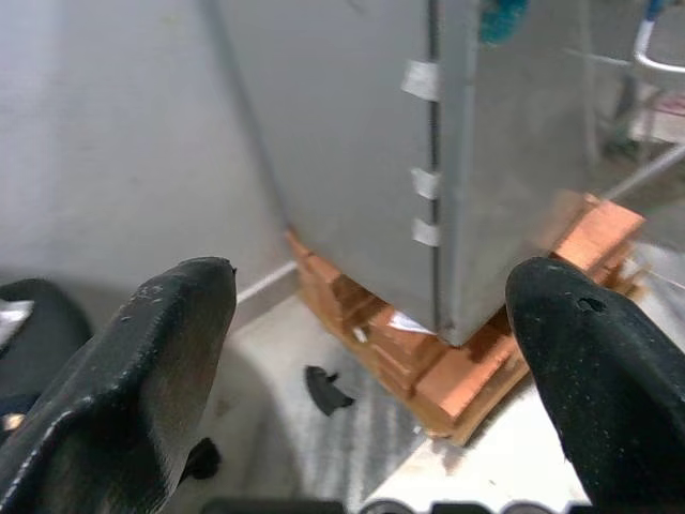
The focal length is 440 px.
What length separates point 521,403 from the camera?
32.96 inches

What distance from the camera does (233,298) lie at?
10.7 centimetres

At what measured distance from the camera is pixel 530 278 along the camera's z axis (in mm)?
96

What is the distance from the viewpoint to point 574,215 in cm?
84.9

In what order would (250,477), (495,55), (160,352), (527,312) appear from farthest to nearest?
(250,477) > (495,55) > (527,312) > (160,352)

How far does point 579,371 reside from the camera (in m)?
0.073

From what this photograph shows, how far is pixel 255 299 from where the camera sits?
1036 millimetres

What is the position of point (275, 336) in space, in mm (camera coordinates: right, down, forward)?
(-165, 186, 1018)

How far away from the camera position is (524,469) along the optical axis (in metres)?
0.763

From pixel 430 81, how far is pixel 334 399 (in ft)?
2.193

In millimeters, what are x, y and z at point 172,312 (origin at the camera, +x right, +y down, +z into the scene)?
(-28, 9, 70)

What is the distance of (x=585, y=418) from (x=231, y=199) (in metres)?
0.868

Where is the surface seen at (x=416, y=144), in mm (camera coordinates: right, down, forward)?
(78, -125, 480)

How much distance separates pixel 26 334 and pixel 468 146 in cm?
56.1

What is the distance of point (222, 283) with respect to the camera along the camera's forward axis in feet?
0.312

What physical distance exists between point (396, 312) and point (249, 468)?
41.8 centimetres

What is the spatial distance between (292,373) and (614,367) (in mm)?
929

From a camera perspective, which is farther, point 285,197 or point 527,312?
point 285,197

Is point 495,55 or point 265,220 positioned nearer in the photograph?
point 495,55

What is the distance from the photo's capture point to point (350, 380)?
92.2cm

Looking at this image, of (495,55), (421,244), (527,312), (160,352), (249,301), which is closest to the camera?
(160,352)

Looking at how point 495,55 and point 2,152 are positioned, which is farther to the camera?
point 2,152

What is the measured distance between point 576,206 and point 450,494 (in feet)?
1.912
